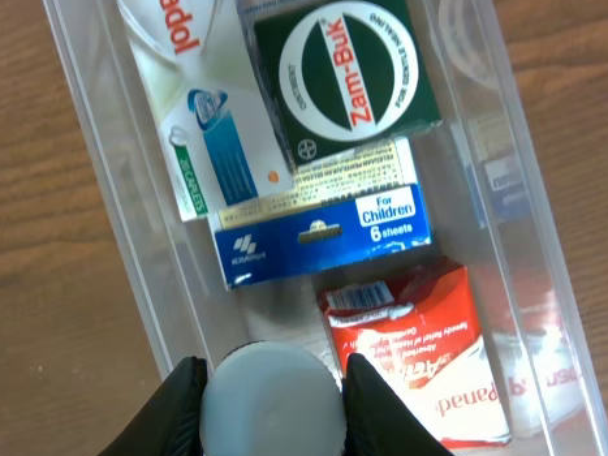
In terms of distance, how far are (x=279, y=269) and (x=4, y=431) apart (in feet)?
0.695

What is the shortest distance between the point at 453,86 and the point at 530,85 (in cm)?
3.9

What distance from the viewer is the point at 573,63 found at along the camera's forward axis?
0.229 m

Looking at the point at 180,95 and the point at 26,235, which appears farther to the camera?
the point at 26,235

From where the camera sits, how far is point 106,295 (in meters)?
0.240

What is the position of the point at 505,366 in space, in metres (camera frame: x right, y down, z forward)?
(0.109, 0.076, 0.241)

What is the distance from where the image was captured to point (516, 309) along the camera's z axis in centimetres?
23.8

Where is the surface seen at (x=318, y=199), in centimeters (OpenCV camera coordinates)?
(0.6, -1.3, 20.2)

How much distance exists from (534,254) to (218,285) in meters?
0.172

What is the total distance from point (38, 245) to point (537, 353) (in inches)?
11.42

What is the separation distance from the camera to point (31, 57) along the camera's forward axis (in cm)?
23.0

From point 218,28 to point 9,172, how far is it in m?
0.163

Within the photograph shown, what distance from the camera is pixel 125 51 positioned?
0.693 feet

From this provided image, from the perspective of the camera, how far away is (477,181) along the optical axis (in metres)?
0.234

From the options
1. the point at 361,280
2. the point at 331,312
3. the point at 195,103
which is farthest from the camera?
the point at 361,280

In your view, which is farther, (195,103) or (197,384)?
(195,103)

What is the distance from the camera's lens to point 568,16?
8.97 inches

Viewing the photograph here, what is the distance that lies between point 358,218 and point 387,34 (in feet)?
0.259

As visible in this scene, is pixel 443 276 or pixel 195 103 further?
pixel 443 276

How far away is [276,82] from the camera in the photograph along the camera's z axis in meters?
0.173

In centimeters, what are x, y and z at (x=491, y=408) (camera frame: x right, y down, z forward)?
(8.6, 8.3, 20.2)

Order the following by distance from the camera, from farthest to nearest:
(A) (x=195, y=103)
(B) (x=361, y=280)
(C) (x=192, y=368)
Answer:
(B) (x=361, y=280), (A) (x=195, y=103), (C) (x=192, y=368)

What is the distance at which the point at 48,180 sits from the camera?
23.5 cm
